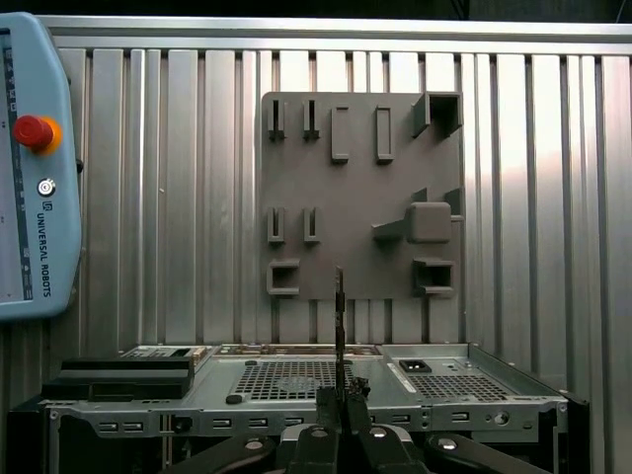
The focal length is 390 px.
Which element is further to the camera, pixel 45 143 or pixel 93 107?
pixel 93 107

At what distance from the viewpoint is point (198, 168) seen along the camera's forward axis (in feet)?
1.34

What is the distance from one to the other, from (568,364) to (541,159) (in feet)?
0.73

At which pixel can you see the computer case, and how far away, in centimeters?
(474, 391), 28.4 centimeters

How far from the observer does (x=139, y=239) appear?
1.332 ft

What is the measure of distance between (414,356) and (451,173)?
0.20m

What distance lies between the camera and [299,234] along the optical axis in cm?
40.5

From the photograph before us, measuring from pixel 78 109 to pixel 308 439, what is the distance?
0.43m

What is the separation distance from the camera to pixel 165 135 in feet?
1.34

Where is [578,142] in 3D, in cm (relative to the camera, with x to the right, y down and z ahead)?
(28.9, -10.9, 42.5)

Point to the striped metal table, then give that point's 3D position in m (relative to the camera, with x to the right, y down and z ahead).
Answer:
(197,197), at (-0.123, -0.047, 0.409)

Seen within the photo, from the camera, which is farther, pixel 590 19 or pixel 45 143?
pixel 590 19

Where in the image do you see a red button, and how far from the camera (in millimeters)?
[30,132], 347 millimeters

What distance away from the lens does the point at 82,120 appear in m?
0.41

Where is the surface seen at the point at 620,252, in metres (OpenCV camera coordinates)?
(0.334, 0.011, 0.422)

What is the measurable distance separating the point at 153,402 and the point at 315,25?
0.39 metres

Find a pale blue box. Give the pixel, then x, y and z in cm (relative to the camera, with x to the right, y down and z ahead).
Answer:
(40, 247), at (-25.8, 0.5, 36.6)

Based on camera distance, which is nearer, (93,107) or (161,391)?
(161,391)

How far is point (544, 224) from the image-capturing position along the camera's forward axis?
0.42 metres

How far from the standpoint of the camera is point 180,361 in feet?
0.90

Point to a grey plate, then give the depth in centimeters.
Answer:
(361,197), 40.8 centimeters

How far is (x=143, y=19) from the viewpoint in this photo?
0.41m
